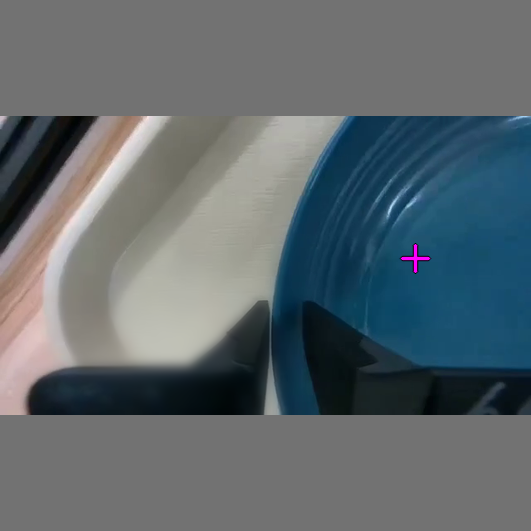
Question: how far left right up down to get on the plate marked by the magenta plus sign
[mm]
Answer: 62 millimetres right, 15 millimetres up.

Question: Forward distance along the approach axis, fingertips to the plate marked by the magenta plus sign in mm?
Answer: About 27 millimetres.

